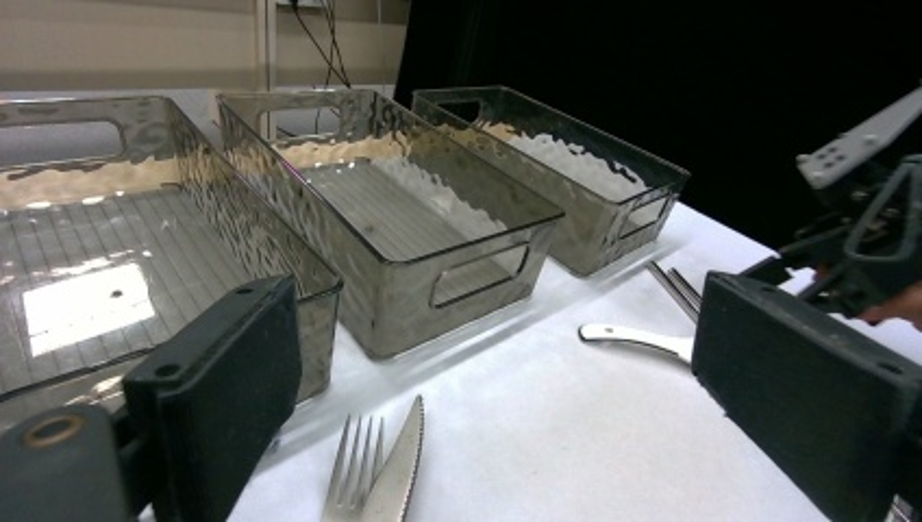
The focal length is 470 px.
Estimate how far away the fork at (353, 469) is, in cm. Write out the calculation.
Physical size ~ 2.0 cm
Edges: (336, 465), (376, 475)
Size in the image = sqrt((376 - 336)**2 + (475 - 465)**2) = 41 px
Distance from the camera = focal length * physical size / size in the image = 470 * 2.0 / 41 = 22.9 cm
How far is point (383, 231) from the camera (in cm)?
40.3
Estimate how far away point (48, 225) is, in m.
0.324
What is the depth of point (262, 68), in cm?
146.4
